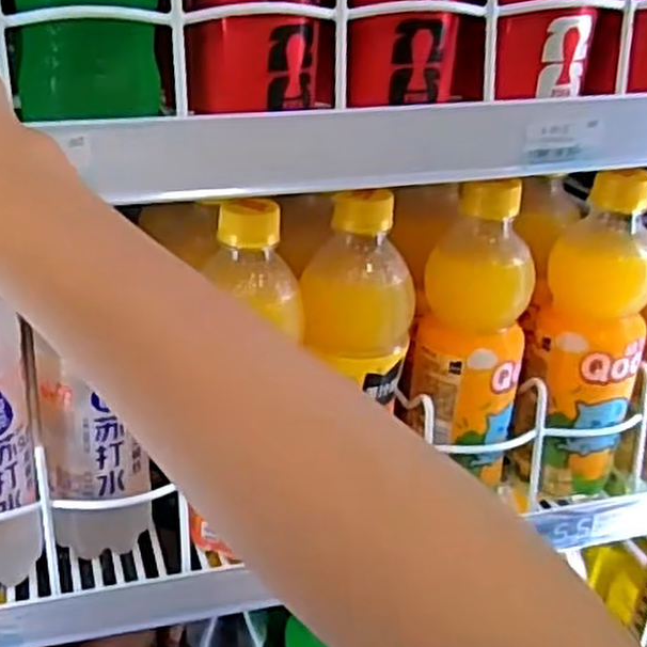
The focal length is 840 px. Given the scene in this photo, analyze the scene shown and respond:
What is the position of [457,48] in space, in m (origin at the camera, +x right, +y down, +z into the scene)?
(0.062, -0.130, 0.412)

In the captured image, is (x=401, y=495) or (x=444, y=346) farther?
(x=444, y=346)

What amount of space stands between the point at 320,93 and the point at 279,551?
225mm

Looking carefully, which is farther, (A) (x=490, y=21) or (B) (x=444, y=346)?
(B) (x=444, y=346)

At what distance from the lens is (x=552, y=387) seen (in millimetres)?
527

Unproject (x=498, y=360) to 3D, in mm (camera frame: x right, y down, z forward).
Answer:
(97, 22, 490)

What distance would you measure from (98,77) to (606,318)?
0.324 metres

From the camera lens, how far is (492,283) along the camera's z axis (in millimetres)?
481

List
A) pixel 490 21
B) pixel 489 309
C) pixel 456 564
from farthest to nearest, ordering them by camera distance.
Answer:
pixel 489 309
pixel 490 21
pixel 456 564

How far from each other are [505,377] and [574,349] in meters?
0.046

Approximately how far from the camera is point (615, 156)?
1.421ft

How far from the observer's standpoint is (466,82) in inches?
16.49

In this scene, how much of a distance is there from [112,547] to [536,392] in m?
0.272

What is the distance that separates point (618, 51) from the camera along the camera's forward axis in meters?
0.432

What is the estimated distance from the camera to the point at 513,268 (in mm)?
479

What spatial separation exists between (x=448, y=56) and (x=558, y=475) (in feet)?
0.916

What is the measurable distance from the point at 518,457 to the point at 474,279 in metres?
0.147

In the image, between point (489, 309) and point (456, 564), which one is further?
point (489, 309)

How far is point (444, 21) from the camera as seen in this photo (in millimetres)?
400

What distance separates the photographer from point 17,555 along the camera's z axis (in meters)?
0.453

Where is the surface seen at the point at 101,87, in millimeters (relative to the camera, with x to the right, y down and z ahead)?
(-96, -102, 356)

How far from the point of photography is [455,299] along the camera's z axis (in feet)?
1.595

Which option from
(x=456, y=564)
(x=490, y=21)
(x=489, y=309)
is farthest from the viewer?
(x=489, y=309)
